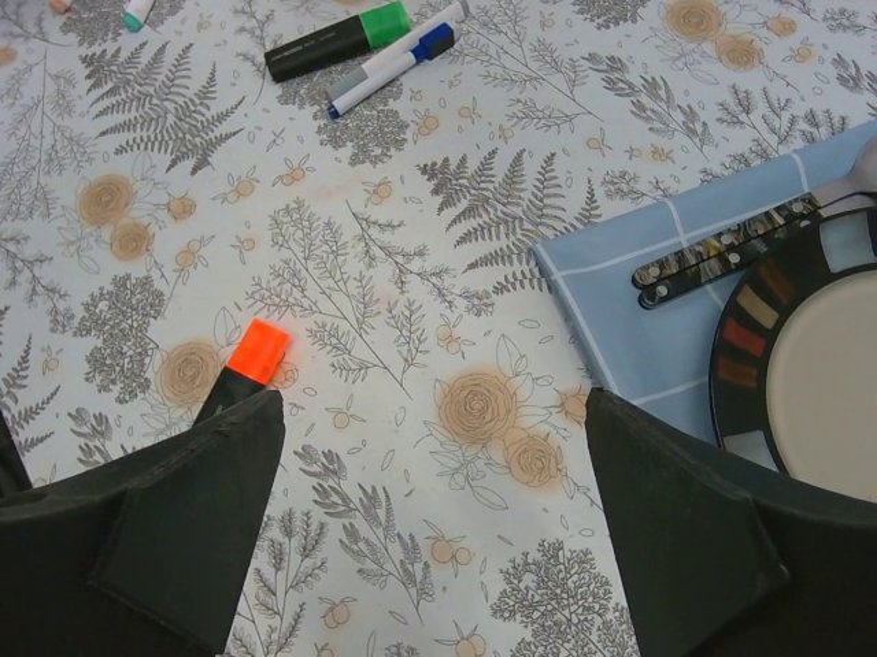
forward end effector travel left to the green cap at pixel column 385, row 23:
0.325 meters
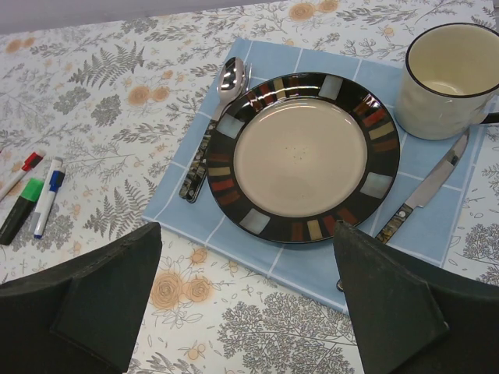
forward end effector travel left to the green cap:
0.210 meters
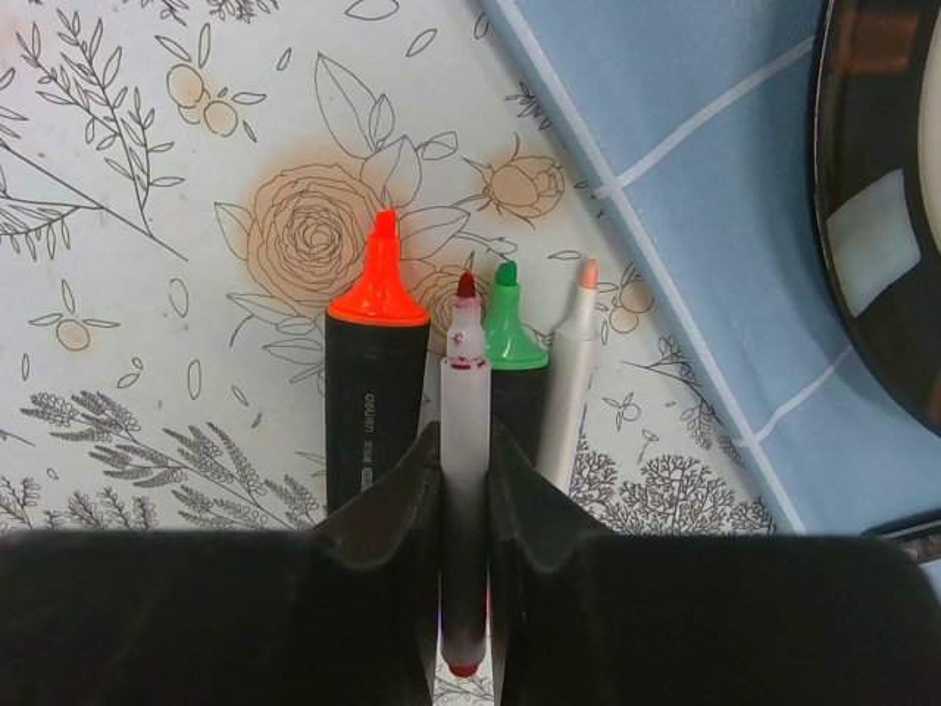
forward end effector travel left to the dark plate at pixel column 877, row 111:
0.042 meters
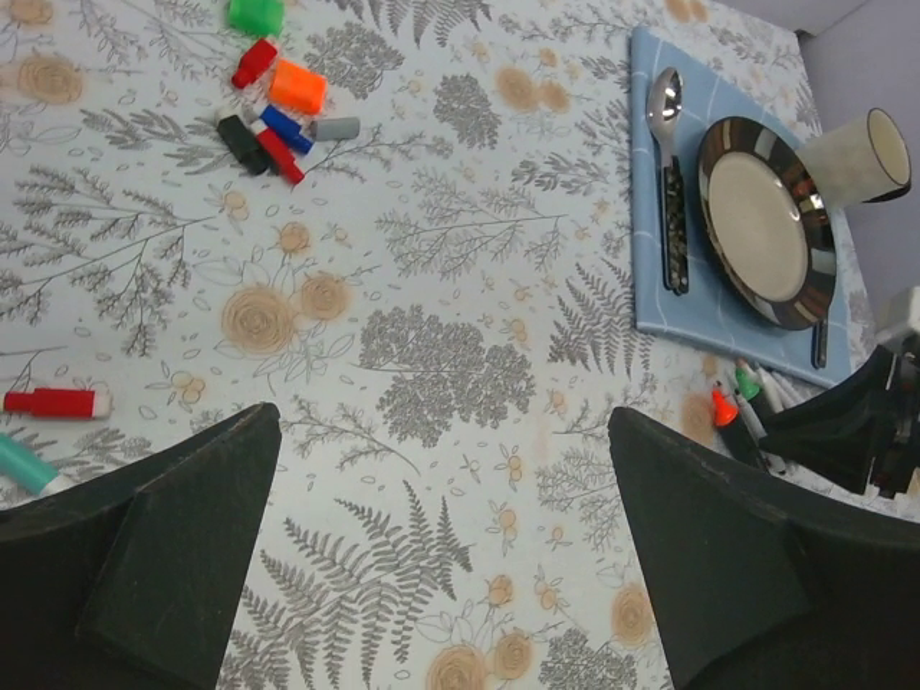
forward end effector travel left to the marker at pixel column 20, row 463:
0.034 meters
